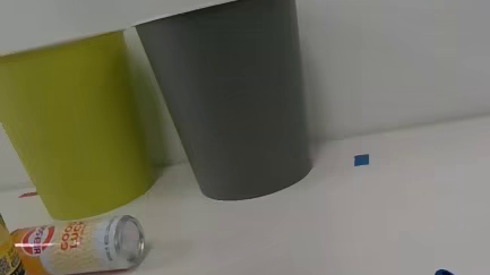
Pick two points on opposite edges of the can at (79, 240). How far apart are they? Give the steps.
Actual span ≈ 5.4 cm
Endpoints: (76, 221), (85, 274)
Span in pixels = √((85 − 76)² + (274 − 221)²) = 54 px
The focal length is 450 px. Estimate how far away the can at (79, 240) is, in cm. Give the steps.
Distance from the camera = focal length × actual span ÷ span in pixels = 450 × 5.4 ÷ 54 = 45.0 cm
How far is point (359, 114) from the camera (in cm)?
67.6
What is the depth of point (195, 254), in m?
0.445
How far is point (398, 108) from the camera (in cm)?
66.3
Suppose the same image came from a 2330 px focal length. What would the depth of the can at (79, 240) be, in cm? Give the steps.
Distance from the camera = focal length × actual span ÷ span in pixels = 2330 × 5.4 ÷ 54 = 233.0 cm
